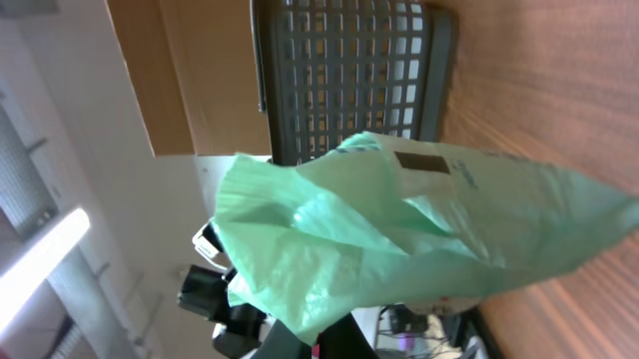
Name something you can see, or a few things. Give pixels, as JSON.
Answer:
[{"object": "small dark label", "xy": [419, 163]}, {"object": "bag", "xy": [400, 229]}]

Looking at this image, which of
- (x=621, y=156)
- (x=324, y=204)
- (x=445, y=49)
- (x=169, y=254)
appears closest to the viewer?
(x=324, y=204)

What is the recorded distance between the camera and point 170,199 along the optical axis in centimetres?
297.2

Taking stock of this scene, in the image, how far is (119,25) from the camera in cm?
92.0

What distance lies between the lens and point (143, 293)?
3.349 m

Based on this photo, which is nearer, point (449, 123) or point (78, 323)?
point (449, 123)

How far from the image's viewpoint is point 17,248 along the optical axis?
6.549ft

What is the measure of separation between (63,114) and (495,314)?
3.153 m

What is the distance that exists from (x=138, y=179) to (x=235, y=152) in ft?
7.161

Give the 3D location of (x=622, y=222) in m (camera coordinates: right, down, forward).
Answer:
(0.106, 0.015, 0.111)

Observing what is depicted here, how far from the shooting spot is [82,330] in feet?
8.581

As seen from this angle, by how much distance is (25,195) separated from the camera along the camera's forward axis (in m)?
2.112

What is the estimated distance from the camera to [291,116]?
19.30 inches

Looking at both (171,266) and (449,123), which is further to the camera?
(171,266)

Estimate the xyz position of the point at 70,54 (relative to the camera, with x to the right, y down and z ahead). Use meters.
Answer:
(-1.817, -0.917, 2.366)

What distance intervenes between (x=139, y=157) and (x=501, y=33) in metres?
2.957

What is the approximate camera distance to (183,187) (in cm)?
294.5

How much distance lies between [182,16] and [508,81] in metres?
0.884
